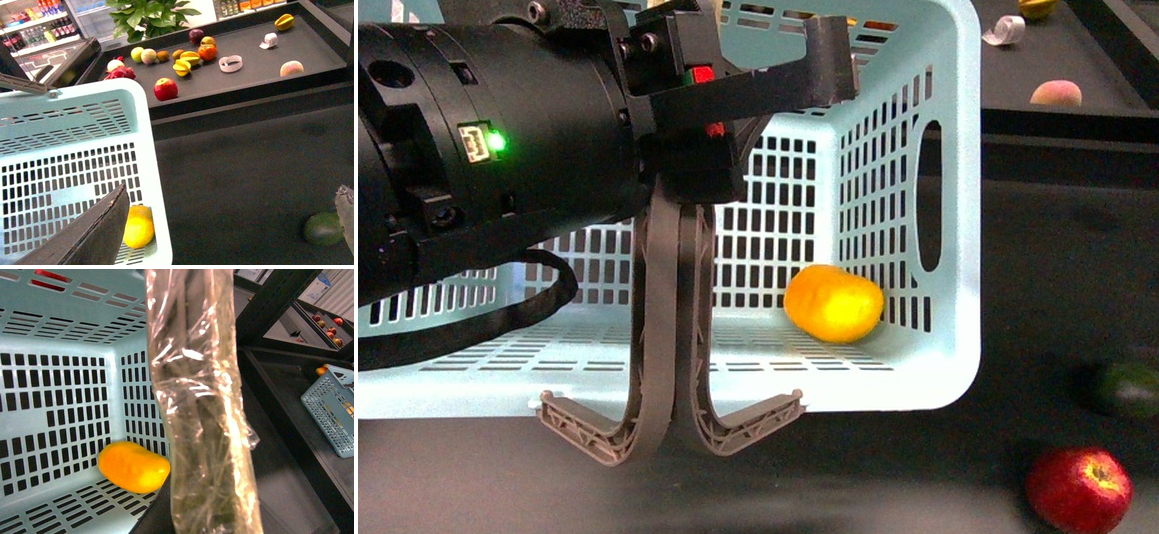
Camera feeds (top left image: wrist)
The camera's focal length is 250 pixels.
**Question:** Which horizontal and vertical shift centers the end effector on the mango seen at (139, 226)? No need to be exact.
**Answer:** left 12 centimeters, then down 28 centimeters

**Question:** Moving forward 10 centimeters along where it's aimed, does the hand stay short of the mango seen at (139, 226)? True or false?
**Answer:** true

